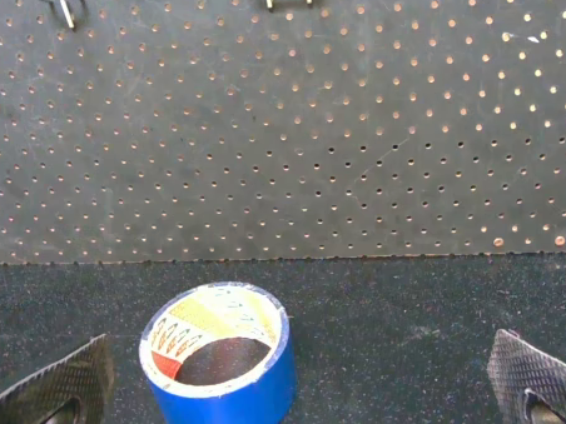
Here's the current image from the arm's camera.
> If you stretched a string from the point at column 216, row 171 straight to the point at column 87, row 248, how long would it be?
6 inches
> Estimate depth: the point at column 428, row 398.
10 inches
> Measure the straight-line distance from the point at column 381, row 186 to the point at column 475, row 359.
6 inches
> How far apart, point to point, are the point at column 73, row 101 and the point at column 175, row 417?
10 inches
> camera to the point at column 87, row 248 distance pls
16 inches
> distance from camera to the point at column 216, row 171?
14 inches
> Along the viewing direction, how far away is the point at column 73, row 101?
14 inches
> Is the point at column 381, row 186 nearer the camera than the point at column 475, row 359, or is it the reverse?
The point at column 475, row 359
